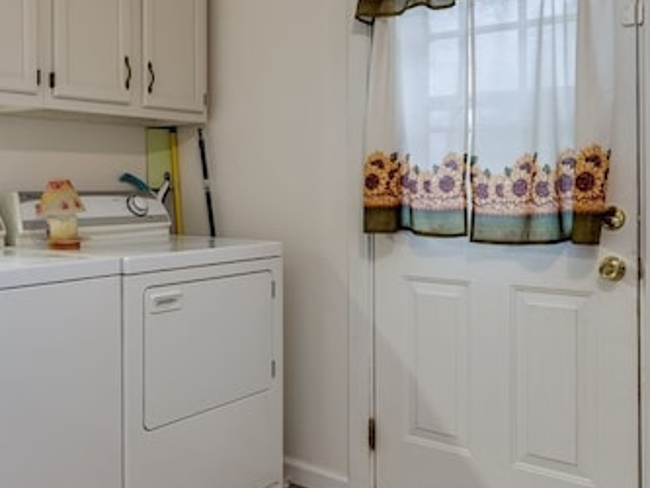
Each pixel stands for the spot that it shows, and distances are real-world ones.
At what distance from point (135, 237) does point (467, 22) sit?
1383 mm

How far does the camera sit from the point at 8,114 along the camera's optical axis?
2.41 metres

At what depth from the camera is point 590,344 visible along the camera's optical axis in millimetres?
2173

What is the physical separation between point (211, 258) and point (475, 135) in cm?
92

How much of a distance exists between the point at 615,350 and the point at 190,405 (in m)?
1.26

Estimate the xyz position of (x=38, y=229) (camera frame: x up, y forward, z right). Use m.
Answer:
(0.05, 2.31, -0.99)

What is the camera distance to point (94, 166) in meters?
2.79

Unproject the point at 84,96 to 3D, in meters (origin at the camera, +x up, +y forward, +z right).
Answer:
(0.52, 2.36, -0.85)

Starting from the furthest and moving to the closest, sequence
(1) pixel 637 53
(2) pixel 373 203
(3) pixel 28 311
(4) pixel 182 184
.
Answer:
(4) pixel 182 184, (2) pixel 373 203, (1) pixel 637 53, (3) pixel 28 311

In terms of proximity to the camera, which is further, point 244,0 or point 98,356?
point 244,0

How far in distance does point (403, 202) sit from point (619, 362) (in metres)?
0.79

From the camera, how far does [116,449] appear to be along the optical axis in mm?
1943

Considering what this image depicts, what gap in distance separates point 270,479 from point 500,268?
1.08 meters

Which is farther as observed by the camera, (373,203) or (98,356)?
(373,203)

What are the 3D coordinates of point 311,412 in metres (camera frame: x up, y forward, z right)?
(-0.64, 2.75, -0.06)

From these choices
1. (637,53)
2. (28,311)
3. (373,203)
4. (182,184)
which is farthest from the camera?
(182,184)

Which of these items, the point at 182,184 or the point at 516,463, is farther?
the point at 182,184

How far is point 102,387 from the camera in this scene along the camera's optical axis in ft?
6.22

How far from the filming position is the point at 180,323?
83.3 inches

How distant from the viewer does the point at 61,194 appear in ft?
7.55

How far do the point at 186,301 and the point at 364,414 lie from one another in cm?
86

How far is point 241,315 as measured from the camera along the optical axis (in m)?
2.34

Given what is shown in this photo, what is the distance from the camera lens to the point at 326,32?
2.57m
